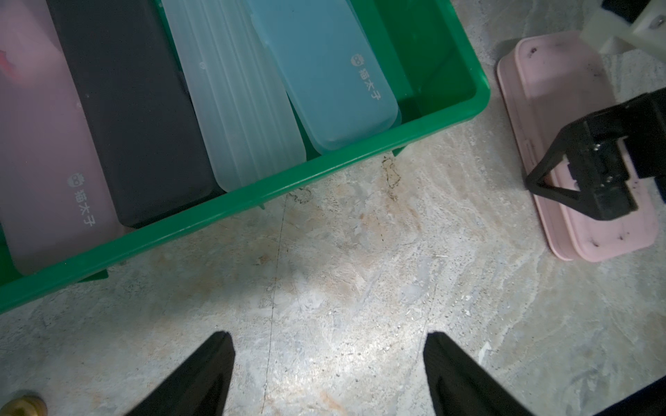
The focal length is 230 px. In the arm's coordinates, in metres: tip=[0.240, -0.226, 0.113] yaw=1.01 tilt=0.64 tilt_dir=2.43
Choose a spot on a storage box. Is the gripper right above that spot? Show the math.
Storage box: pixel (252, 194)
Going straight down, the gripper lands at: (316, 292)
Offset right in the picture ≈ -0.043 m
Offset up in the picture ≈ 0.066 m
Picture right, in the arm's axes = (cos(yaw), sin(yaw)) = (cos(1.01), sin(1.01)) = (0.532, 0.847)
Picture up, in the arm's axes = (-sin(yaw), cos(yaw)) = (-0.847, 0.532)
Move = offset right · picture right + offset up · picture up = -0.043 · (0.532, 0.847) + 0.066 · (-0.847, 0.532) = (-0.079, -0.001) m
Target = tip + move = (0.240, -0.226) + (-0.079, -0.001) = (0.161, -0.227) m
Distance to move = √((-0.079)² + (-0.001)²) = 0.079 m
Lined up (within 0.02 m)? 0.079 ≥ 0.02, so no
